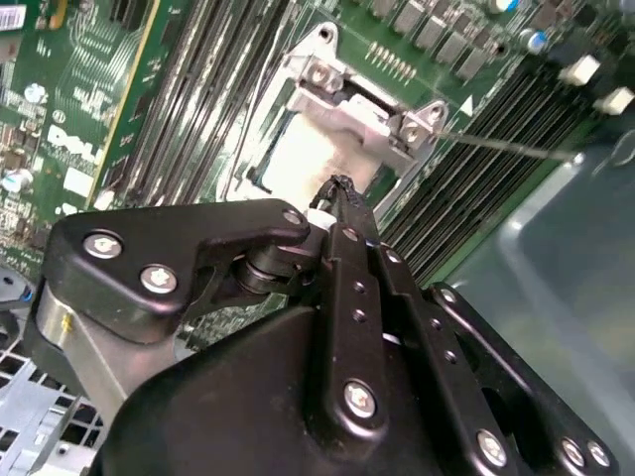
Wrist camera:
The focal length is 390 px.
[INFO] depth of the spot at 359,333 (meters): 0.080
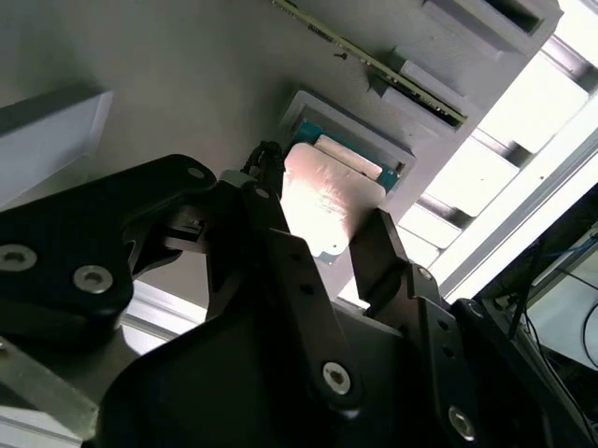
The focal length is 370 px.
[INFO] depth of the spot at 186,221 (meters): 0.107
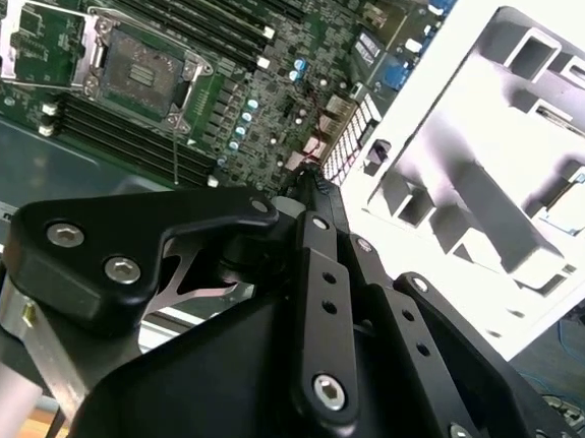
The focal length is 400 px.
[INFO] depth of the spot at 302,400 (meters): 0.062
